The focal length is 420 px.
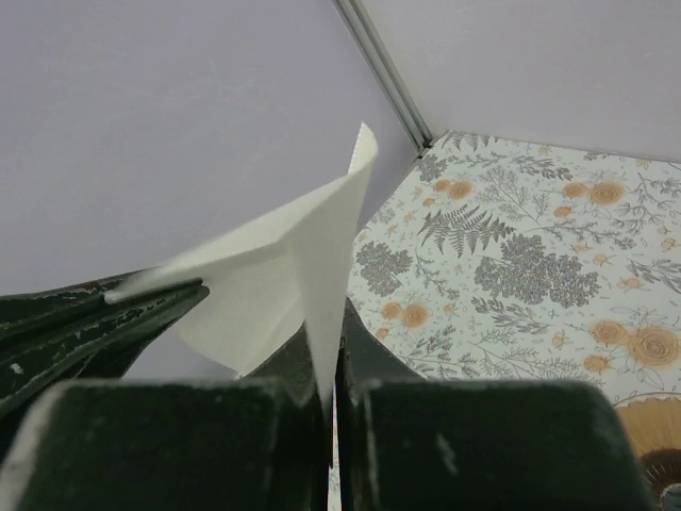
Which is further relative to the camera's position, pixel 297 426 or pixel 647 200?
pixel 647 200

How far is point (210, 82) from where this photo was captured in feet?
1.992

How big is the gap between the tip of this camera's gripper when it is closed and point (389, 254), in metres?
0.559

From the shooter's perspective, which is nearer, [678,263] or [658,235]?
[678,263]

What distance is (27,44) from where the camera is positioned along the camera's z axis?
1.572 feet

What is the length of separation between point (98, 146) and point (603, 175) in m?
0.686

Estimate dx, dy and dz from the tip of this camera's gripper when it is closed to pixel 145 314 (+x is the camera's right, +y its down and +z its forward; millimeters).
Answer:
(-54, -1, -30)

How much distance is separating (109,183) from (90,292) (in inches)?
21.14

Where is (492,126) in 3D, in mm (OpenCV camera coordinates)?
(263, -224, 712)

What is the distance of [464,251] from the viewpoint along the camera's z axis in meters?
0.622

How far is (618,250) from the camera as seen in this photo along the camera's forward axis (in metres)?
0.497

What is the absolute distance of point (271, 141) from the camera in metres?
0.692

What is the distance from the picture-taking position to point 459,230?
65.1 centimetres

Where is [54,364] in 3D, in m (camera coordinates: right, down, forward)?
(-0.070, 0.026, 0.101)

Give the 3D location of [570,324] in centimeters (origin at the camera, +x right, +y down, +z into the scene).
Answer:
(26.8, 7.8, 47.9)

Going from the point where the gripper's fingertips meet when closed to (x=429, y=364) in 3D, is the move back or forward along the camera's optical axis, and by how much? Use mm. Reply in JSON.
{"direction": "forward", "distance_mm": 396}

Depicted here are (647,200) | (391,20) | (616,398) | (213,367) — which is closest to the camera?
(616,398)

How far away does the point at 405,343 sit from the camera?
0.585 m

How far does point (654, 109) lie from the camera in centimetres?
48.9

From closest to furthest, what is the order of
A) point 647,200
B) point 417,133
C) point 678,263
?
point 678,263, point 647,200, point 417,133

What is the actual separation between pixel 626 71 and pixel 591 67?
1.53 inches

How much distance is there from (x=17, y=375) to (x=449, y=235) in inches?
24.25

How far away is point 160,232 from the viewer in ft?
2.087

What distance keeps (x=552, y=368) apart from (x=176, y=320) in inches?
17.74

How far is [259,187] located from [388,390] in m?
0.699

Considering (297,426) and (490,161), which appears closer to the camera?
(297,426)

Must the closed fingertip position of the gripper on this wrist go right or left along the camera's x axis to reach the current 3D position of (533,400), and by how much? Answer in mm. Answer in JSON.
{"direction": "right", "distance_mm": 18}
